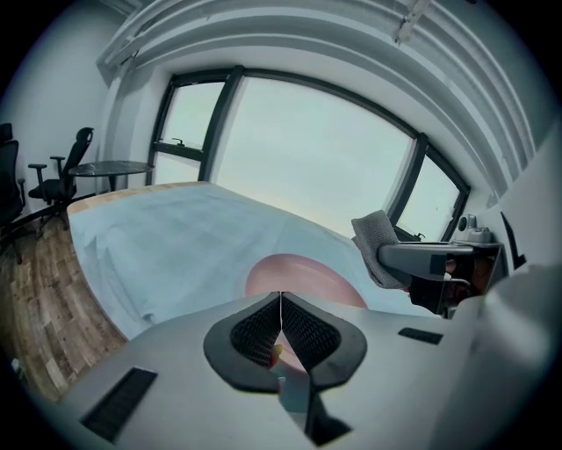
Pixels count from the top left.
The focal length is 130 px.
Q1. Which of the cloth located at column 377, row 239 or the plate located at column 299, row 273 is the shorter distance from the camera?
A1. cloth

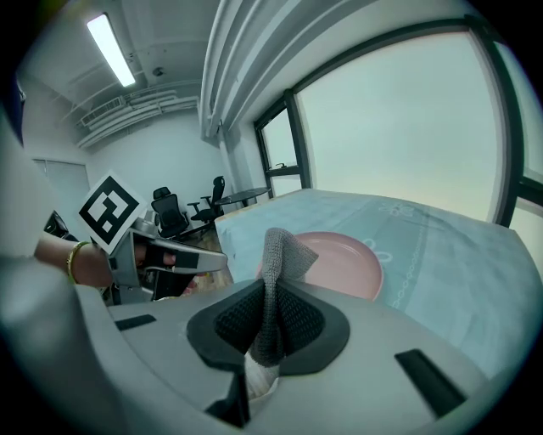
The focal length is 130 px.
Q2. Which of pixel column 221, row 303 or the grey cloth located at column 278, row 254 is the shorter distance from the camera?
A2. pixel column 221, row 303

